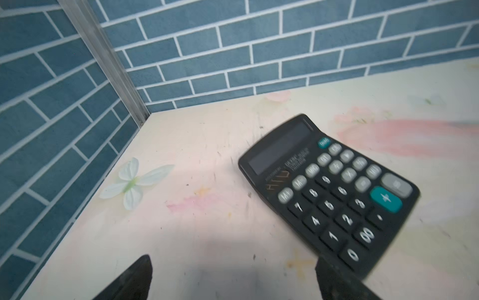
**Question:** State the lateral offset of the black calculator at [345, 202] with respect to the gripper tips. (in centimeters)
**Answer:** 10.4 centimeters right

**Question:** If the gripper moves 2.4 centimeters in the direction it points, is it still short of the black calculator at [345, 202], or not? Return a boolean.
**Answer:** true

